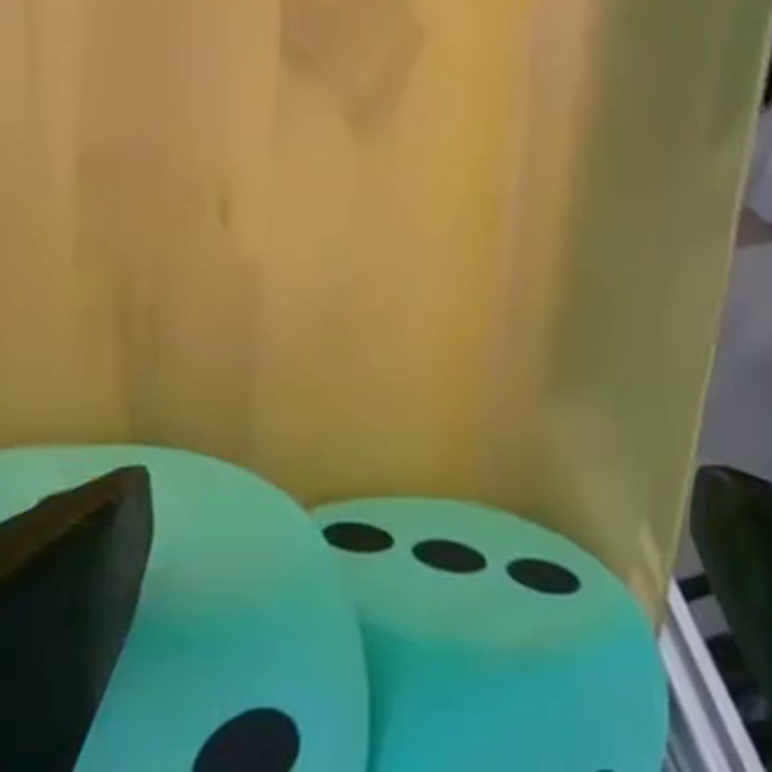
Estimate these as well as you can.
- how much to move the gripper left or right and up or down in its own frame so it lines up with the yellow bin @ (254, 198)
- Left 3.5 centimeters, up 3.0 centimeters.
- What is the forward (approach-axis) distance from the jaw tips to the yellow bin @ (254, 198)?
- ~8.5 centimeters.
